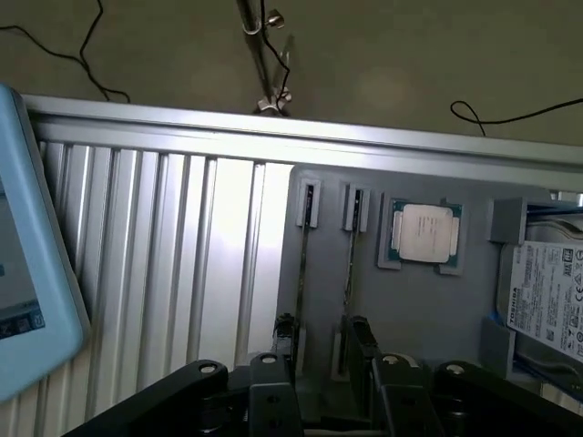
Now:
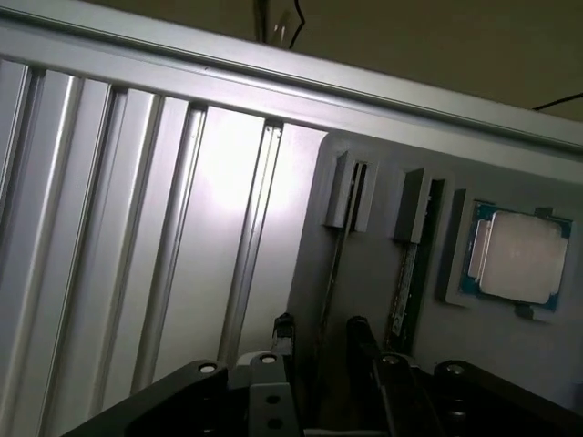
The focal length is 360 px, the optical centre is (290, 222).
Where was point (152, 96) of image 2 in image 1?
[183, 156]
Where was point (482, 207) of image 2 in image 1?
[397, 202]
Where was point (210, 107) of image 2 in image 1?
[219, 159]
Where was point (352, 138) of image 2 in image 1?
[309, 167]
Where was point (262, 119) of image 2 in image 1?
[252, 162]
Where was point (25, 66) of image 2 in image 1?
[109, 149]
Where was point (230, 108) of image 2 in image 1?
[231, 158]
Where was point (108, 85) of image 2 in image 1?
[157, 153]
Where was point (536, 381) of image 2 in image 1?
[452, 316]
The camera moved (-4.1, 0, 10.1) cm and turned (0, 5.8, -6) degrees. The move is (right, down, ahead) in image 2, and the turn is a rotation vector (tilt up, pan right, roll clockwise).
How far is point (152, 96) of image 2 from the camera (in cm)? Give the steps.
Match in image 1: (183, 156)
Lens distortion: small
With the camera's turn undone = (183, 156) rotated by (0, -5.8, 6) degrees = (150, 141)
Shift in y = 141 - 96 = 45 px
Pixels from centre = 141 - 222 = -81 px
Depth = (focal length · move down - pixels from centre · move ahead) / shift = (360 · 0 - (-81) · 10.1) / 45 = (0 - (-818.1)) / 45 = 818.1 / 45 = 18.2 cm
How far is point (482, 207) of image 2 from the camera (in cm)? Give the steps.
Match in image 1: (397, 202)
Lens distortion: small
With the camera's turn undone = (397, 202) rotated by (0, -5.8, 6) degrees = (360, 212)
Shift in x = 360 - 482 = -122 px
Pixels from centre = 360 - 290 = 70 px
Depth = (focal length · move right - pixels from centre · move ahead) / shift = (360 · (-4.1) - 70 · 10.1) / (-122) = (-1476 - 707) / (-122) = -2183 / (-122) = 17.9 cm
